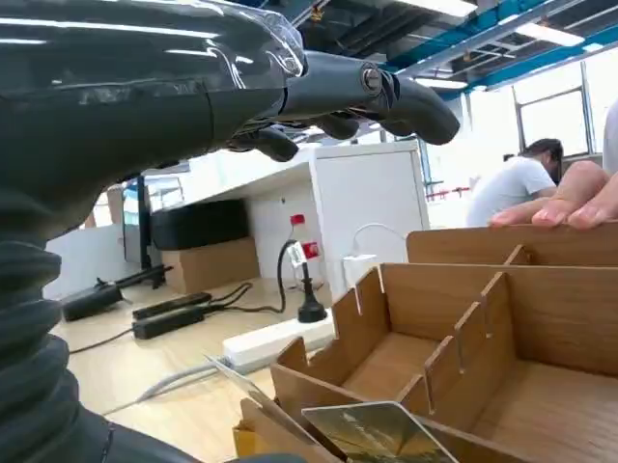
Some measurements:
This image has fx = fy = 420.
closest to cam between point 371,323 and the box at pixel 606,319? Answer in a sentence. Of the two, point 371,323 and the box at pixel 606,319, the one nearest the camera is the box at pixel 606,319.
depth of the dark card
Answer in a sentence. The dark card lies at roughly 120 mm from the camera.
